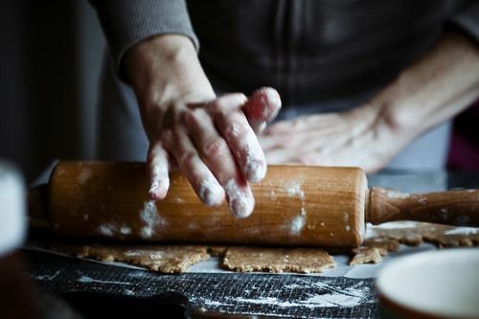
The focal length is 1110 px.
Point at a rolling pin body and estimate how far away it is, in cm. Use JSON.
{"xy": [195, 222], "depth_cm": 87.4}
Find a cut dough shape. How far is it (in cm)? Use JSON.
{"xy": [142, 256], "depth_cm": 86.9}
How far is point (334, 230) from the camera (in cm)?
85.6
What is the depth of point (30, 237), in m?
0.940
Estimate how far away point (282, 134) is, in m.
1.106
